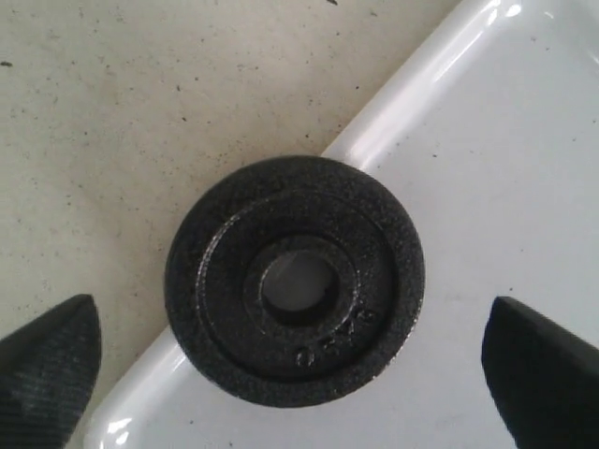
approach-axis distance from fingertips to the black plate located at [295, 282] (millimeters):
51
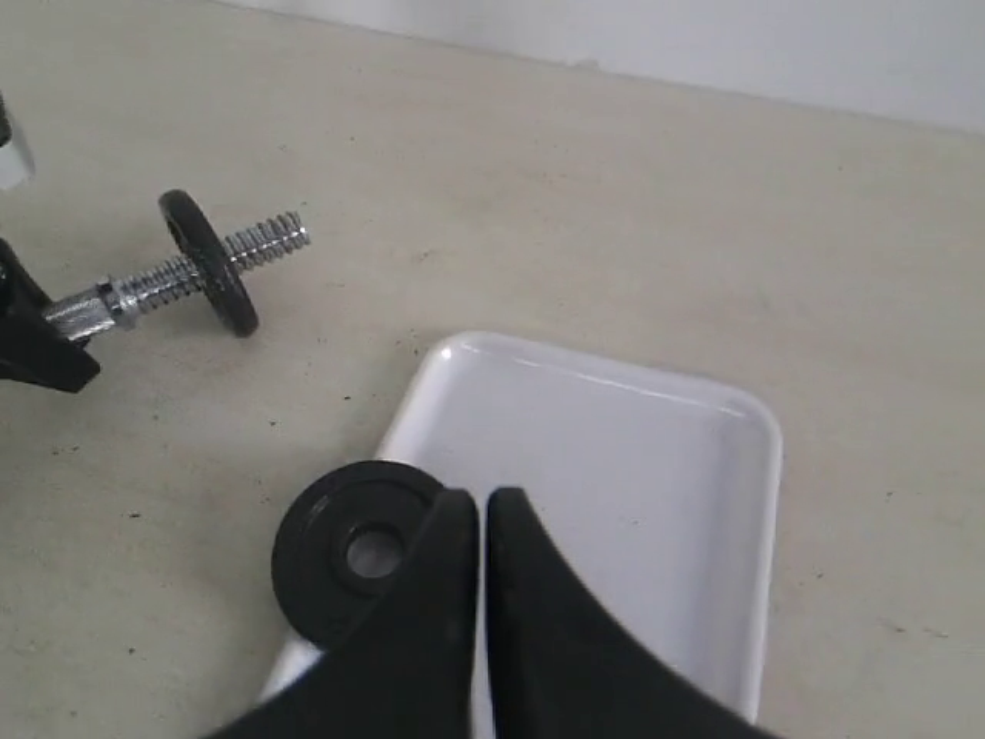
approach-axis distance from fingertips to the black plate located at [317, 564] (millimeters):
186
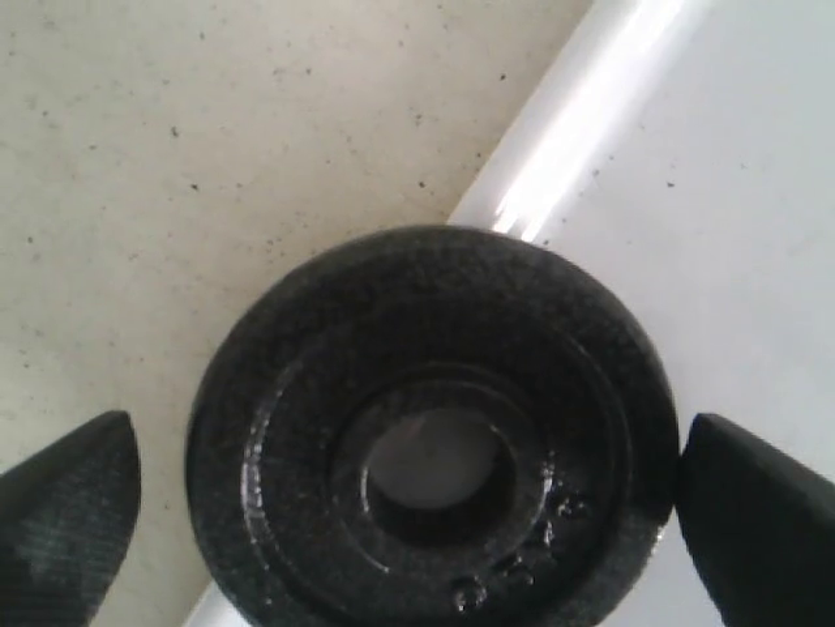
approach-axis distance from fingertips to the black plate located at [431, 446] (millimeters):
10
